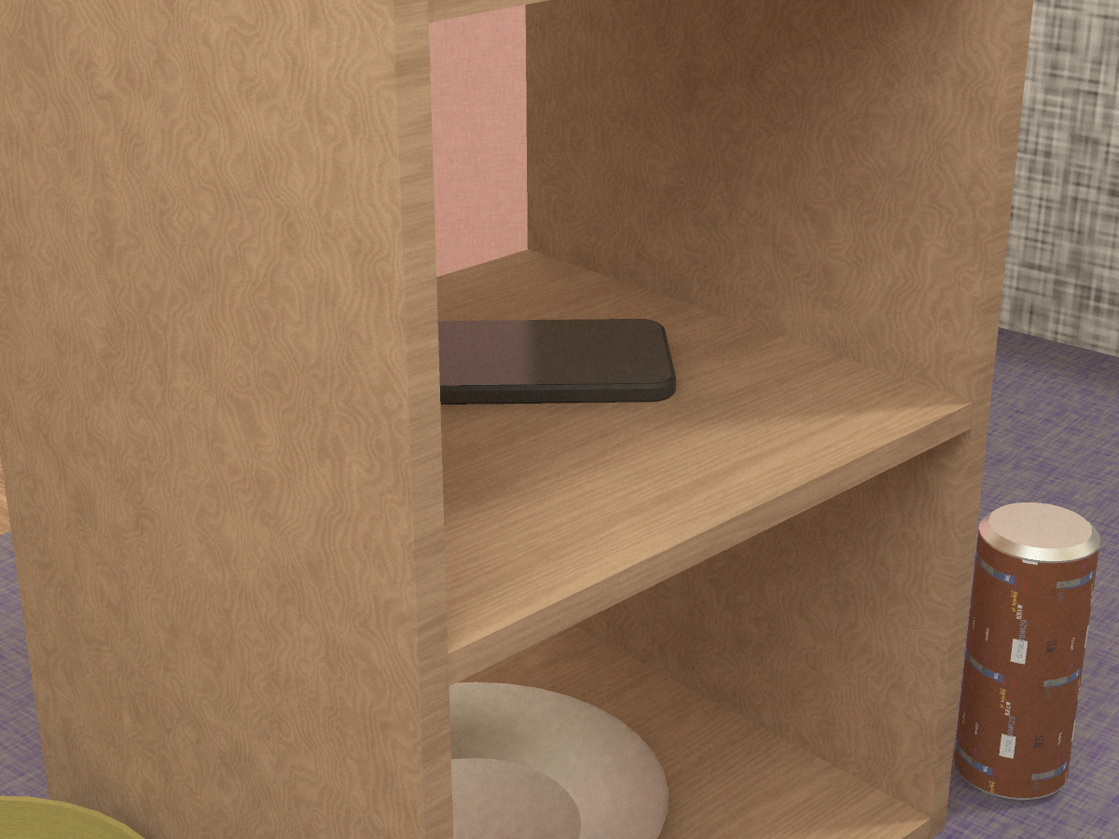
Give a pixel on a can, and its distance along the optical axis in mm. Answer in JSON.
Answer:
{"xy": [1025, 650], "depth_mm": 801}

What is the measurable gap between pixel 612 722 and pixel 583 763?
24 mm

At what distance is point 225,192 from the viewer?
0.544 metres

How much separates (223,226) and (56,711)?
0.979 ft

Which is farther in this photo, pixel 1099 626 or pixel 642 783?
pixel 1099 626

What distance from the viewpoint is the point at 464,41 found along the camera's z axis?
9.838 ft

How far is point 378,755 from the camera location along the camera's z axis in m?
0.574

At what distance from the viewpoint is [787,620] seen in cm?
84.0

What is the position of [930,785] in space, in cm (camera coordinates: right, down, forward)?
(16.6, 16.4, 80.3)

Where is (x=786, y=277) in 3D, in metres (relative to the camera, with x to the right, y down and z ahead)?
(0.099, -0.062, 0.779)

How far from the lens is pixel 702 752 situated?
85.5 centimetres

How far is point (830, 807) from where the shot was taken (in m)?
0.815

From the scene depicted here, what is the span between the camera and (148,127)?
566 mm

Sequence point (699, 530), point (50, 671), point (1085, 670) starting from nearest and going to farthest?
point (699, 530), point (50, 671), point (1085, 670)

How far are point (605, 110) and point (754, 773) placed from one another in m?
0.317

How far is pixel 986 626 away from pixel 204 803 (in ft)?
1.169

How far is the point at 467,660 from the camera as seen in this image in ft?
1.825

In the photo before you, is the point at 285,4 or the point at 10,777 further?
the point at 10,777
